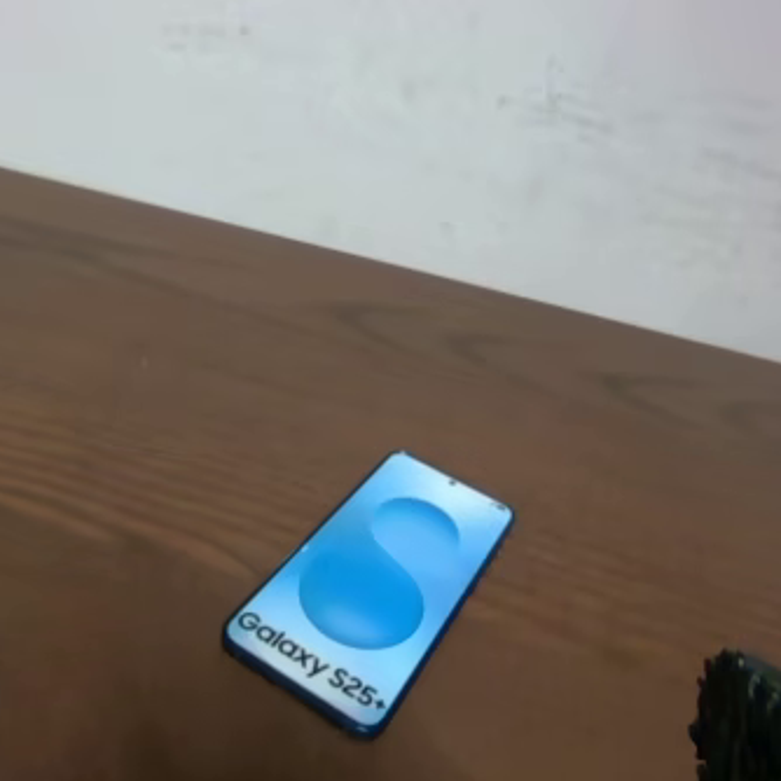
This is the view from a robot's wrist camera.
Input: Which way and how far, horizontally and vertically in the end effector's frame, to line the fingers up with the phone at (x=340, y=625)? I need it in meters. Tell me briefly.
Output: You'd move 0.001 meters left and 0.142 meters down.
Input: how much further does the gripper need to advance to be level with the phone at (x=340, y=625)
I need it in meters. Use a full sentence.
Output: The along-axis distance from the fingertips to the phone at (x=340, y=625) works out to 0.174 meters.
